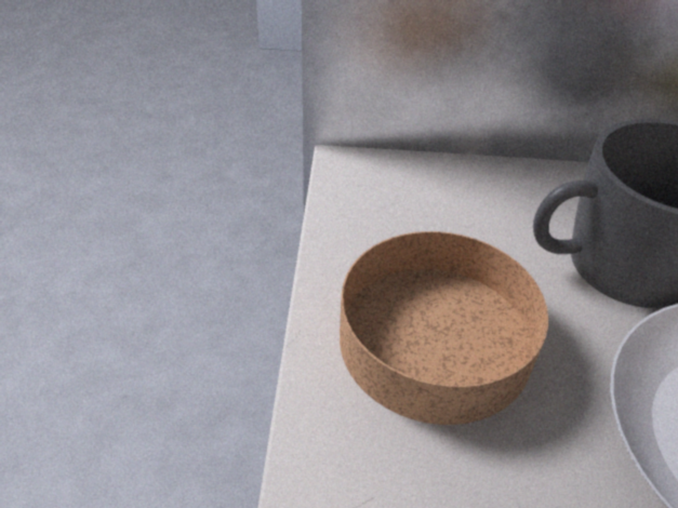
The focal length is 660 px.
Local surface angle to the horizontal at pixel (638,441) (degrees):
31
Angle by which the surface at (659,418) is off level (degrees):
0
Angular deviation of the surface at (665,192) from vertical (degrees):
7
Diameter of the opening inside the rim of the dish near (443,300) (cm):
11.5
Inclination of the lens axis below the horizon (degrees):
44
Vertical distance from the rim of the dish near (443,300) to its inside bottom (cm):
3.3
